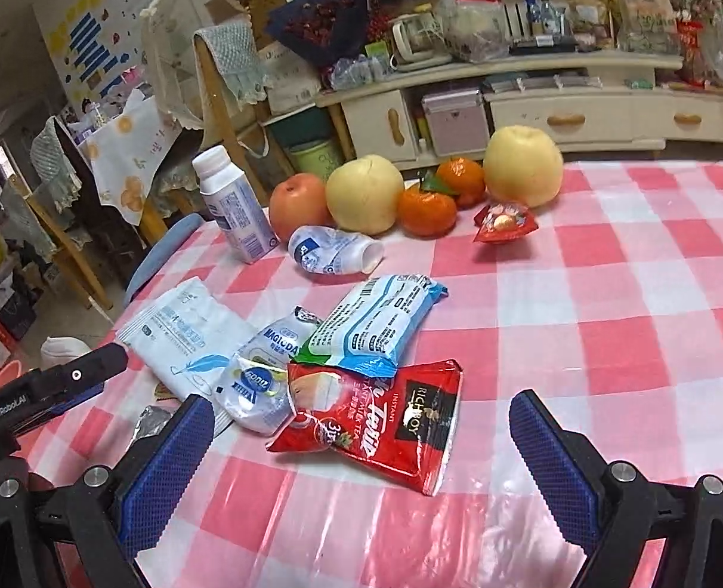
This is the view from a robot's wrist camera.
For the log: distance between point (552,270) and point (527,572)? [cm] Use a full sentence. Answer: Going straight from point (552,270) to point (527,572) covers 20.9 centimeters.
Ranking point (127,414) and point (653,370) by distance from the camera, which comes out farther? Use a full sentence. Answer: Of point (127,414) and point (653,370), the one farther from the camera is point (127,414).
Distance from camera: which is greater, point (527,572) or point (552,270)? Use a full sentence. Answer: Between point (552,270) and point (527,572), the one that lies farther from the camera is point (552,270).
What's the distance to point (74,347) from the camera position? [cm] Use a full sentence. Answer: From the look of it, point (74,347) is 40.8 centimeters from the camera.
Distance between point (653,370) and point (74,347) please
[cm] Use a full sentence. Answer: distance from point (653,370) to point (74,347) is roughly 63.6 centimeters
